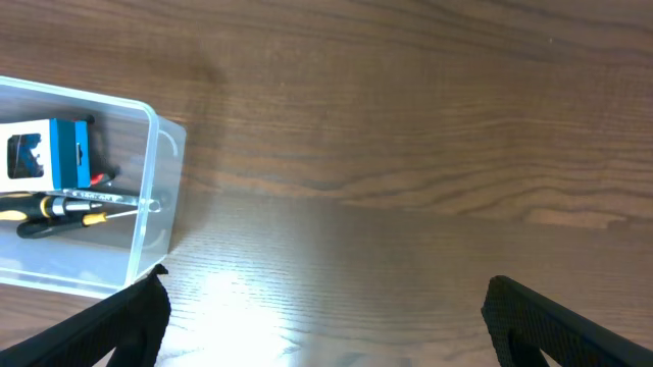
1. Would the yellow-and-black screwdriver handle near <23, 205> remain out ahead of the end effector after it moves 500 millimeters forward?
No.
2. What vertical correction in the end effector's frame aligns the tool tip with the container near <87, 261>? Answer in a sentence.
The TCP, moving up or down in the gripper's own frame to center on the container near <87, 261>, needs to go 183 millimeters down.
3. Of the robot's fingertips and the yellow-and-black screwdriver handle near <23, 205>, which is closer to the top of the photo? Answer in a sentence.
The yellow-and-black screwdriver handle near <23, 205> is nearer the top of the photo than the robot's fingertips.
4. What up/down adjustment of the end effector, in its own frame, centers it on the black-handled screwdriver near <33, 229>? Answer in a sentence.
The gripper's vertical error to the black-handled screwdriver near <33, 229>, expressed in its own frame, is 135 millimeters down.
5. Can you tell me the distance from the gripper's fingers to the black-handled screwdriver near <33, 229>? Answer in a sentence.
Measured at the fingertips, my distance to the black-handled screwdriver near <33, 229> is 437 millimeters.
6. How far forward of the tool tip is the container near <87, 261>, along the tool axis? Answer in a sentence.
Along where the gripper points, the separation between its tips and the container is 250 millimeters.
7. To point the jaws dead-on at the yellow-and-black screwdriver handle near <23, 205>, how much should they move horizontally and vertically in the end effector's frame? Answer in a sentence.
Aligning the claw with the yellow-and-black screwdriver handle near <23, 205> in the gripper's own frame takes 334 millimeters to the left and 103 millimeters down.
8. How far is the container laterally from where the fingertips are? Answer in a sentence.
Seen from the wrist camera, the container is offset from the fingertips by 290 millimeters to the left.
